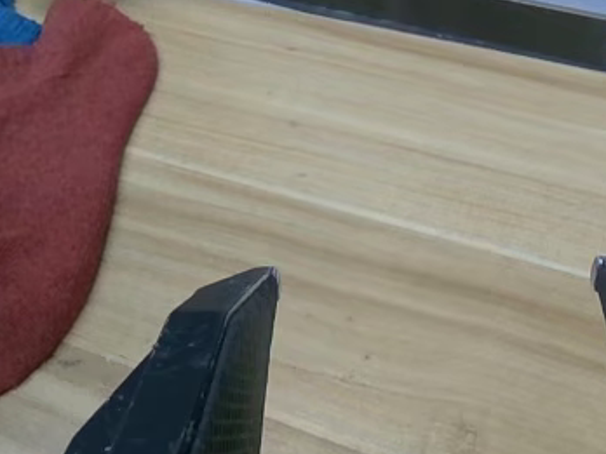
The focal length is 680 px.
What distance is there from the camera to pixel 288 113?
28.6 centimetres

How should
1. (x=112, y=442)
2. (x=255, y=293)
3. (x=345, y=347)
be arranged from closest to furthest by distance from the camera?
(x=112, y=442)
(x=255, y=293)
(x=345, y=347)

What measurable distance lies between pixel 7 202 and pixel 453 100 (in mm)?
174

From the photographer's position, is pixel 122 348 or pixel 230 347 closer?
pixel 230 347

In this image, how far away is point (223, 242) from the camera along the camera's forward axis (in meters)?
0.252

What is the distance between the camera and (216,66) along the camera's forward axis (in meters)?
0.309

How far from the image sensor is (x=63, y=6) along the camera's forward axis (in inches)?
12.67

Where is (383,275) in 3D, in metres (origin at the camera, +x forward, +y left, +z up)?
(0.231, -0.028, -0.017)

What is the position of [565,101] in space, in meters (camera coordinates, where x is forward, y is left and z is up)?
(0.270, -0.108, 0.051)

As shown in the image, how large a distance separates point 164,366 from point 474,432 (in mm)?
144

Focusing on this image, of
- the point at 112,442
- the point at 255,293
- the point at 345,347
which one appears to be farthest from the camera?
the point at 345,347

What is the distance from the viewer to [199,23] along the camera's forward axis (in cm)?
32.8

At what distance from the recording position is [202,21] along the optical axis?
329 millimetres

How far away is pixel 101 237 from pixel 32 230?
23mm

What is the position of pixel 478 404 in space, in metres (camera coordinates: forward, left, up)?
(0.196, -0.051, -0.052)

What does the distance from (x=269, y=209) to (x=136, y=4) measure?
0.153 m

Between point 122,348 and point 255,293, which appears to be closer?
point 255,293

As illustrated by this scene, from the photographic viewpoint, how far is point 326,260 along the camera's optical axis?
0.239m

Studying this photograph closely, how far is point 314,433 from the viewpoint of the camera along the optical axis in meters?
0.198

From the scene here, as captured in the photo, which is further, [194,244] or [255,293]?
[194,244]

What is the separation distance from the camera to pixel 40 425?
0.216 metres

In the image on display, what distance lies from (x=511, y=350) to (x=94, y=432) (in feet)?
0.544

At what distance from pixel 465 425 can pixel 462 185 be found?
94 mm
